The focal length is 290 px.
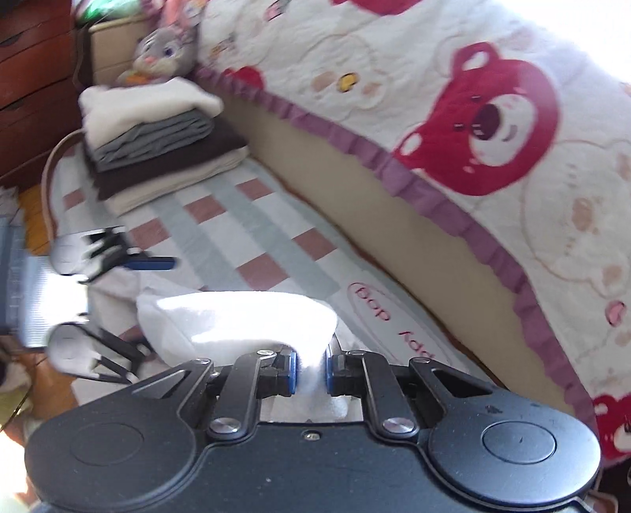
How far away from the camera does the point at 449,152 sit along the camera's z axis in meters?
0.332

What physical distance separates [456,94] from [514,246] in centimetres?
22.4

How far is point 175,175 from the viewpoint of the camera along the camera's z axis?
0.554m

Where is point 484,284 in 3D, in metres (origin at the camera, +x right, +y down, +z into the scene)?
(0.278, 0.013, 0.413)

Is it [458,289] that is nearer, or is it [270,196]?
[458,289]

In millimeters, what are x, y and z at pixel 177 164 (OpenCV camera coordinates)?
(-275, -232, 535)

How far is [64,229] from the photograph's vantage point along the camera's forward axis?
464 mm

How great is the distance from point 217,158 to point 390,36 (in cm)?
44.9

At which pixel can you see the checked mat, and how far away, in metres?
(252,221), 0.587 metres

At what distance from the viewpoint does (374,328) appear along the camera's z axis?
19.43 inches

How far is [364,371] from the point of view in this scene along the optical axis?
0.087 meters

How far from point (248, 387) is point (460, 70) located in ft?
1.432

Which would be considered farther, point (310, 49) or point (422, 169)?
point (310, 49)

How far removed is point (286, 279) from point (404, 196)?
24.6 centimetres

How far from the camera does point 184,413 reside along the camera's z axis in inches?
2.41

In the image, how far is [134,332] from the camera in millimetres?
389

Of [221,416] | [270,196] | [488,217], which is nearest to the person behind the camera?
[221,416]

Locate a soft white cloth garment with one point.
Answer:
(237, 320)

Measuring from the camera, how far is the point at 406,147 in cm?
36.9
